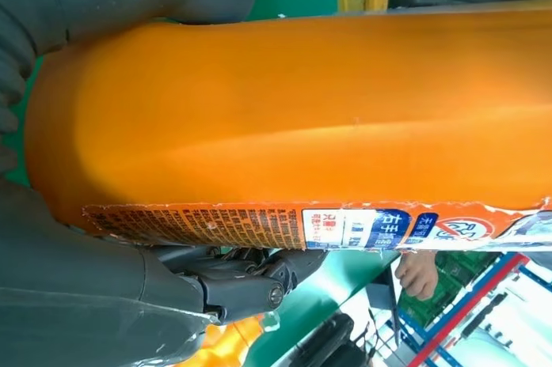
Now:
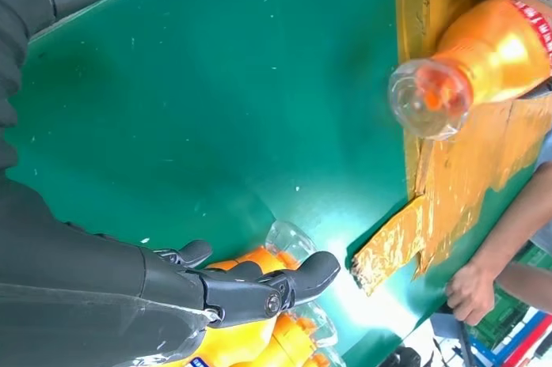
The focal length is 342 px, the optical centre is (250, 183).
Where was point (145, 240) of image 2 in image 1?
hidden
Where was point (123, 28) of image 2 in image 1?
out of view
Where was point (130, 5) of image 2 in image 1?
out of view
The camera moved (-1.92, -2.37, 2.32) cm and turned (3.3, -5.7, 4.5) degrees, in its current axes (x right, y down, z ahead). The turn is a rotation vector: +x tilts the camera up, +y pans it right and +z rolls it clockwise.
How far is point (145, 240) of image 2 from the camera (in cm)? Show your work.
Match in image 1: hidden, so can't triangulate
Estimated depth ≈ 23.6 cm
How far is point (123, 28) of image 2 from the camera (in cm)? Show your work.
Match in image 1: out of view, so can't triangulate
Estimated depth ≈ 16.7 cm
